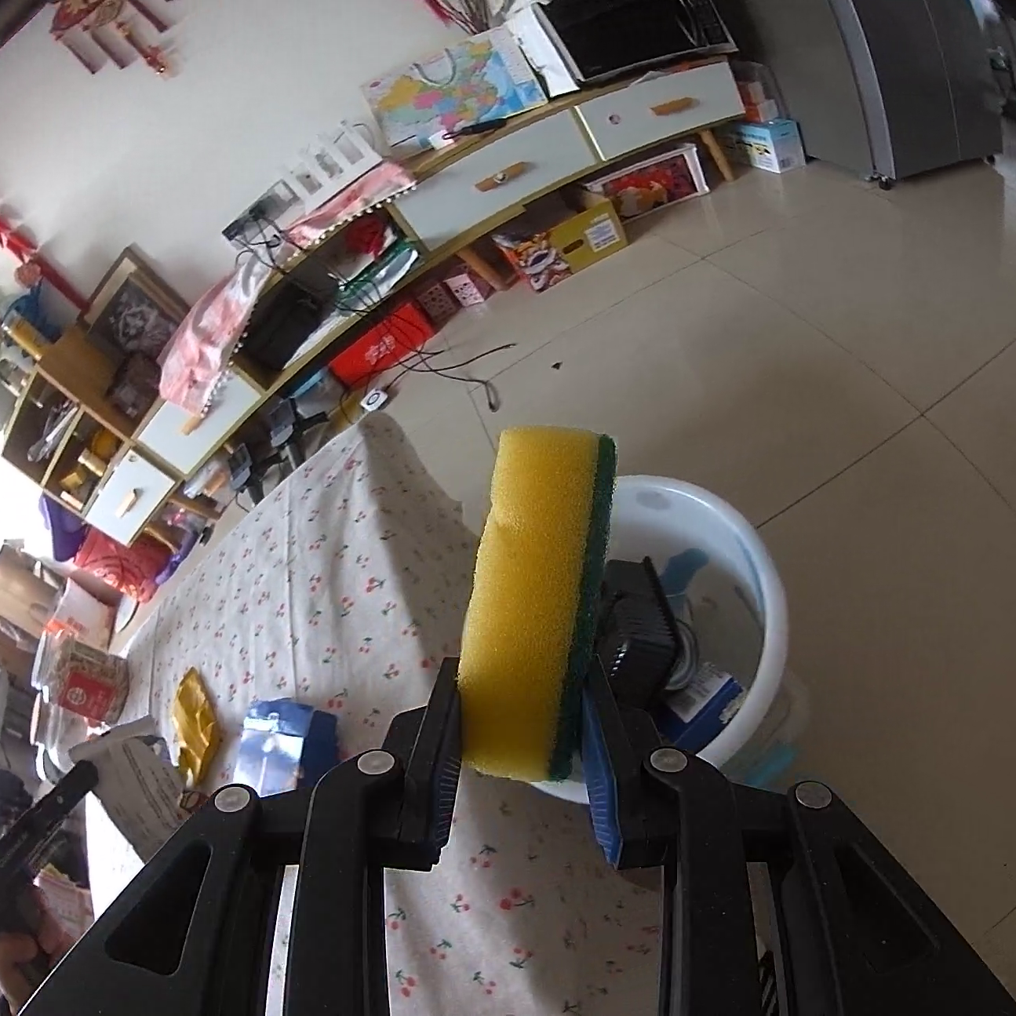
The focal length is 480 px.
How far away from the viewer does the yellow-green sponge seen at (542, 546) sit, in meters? Roughly 0.105 m
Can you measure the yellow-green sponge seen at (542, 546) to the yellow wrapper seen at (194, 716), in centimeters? Roughly 43.8 cm
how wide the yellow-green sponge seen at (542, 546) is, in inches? Roughly 1.1 in
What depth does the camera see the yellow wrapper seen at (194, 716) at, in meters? Roughly 0.362 m
